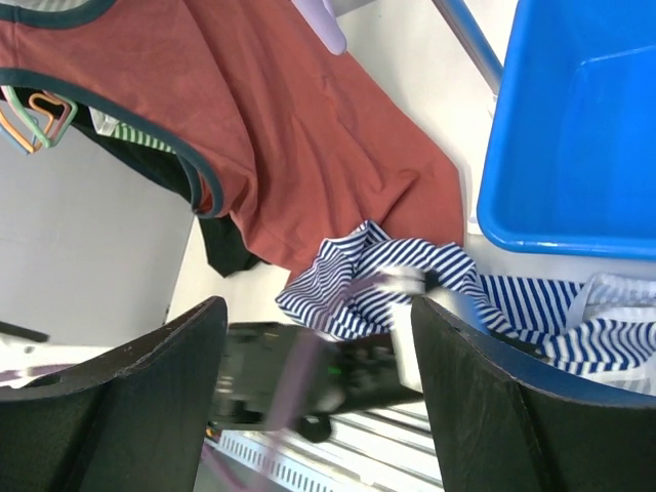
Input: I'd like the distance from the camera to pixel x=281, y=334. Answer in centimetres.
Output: 25.2 cm
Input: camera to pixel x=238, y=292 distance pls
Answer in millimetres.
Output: 764 mm
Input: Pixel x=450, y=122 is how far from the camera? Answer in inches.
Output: 23.0 in
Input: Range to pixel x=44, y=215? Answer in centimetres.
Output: 76.2 cm
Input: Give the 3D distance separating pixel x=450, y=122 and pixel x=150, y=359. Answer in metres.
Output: 0.582 m
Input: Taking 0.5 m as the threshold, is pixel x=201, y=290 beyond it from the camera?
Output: yep
